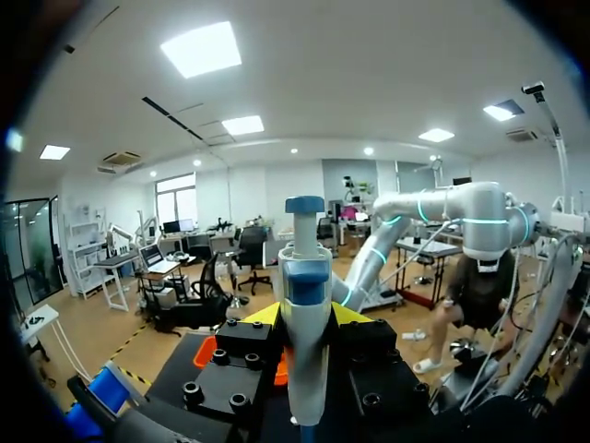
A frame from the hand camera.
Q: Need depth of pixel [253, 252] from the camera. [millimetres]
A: I'd say 3050 millimetres.
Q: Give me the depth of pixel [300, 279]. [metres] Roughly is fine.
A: Roughly 0.08 metres from the viewpoint.
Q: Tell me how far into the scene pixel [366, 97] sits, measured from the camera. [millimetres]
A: The camera is 2047 millimetres from pixel [366, 97].
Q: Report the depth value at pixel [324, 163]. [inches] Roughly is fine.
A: Looks like 206 inches.
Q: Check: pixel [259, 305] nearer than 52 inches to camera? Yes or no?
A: no
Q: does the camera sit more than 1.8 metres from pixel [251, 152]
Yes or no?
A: yes
